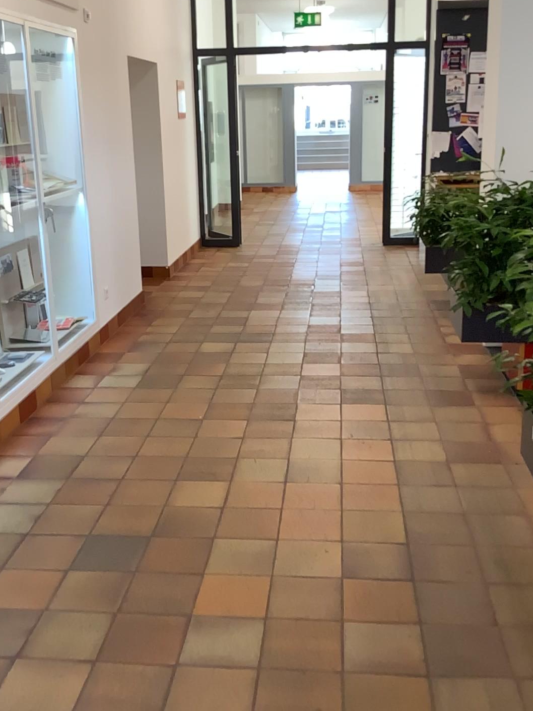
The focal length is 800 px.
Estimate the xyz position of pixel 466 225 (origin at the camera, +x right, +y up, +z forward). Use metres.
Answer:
(1.17, 0.76, 4.63)

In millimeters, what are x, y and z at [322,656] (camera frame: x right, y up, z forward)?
(172, -917, 2503)

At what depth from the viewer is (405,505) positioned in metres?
3.42

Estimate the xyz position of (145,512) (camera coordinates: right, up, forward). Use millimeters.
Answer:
(-511, -659, 3400)

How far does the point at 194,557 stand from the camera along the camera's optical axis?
3058mm

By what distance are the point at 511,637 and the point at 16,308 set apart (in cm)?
305

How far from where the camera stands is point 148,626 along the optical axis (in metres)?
2.67

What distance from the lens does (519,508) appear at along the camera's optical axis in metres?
3.37

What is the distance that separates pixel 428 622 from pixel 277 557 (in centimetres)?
63

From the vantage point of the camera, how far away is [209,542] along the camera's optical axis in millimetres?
3162

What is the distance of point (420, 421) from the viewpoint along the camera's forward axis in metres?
4.25

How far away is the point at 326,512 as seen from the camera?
3.37 m

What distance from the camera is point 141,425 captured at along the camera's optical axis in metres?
4.32

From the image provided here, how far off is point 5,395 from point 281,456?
1503 millimetres

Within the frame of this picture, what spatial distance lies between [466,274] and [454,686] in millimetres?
2749

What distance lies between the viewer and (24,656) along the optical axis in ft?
8.31
